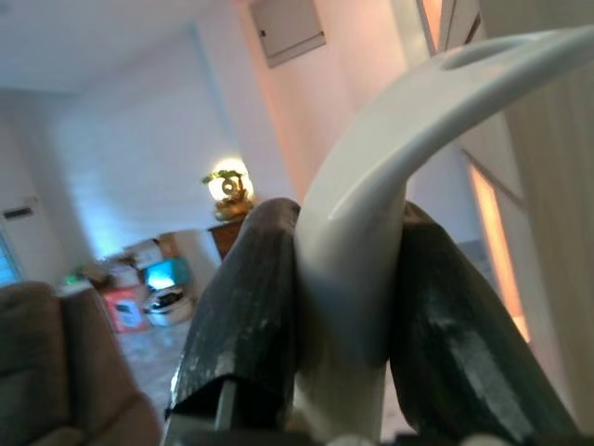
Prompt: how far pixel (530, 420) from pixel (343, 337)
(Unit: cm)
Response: 4 cm

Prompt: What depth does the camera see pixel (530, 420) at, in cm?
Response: 7 cm

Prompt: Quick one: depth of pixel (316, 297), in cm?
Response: 7 cm

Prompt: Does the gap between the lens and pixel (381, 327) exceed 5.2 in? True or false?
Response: false

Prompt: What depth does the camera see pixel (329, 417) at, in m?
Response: 0.08 m

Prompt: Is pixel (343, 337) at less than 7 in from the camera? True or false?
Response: true

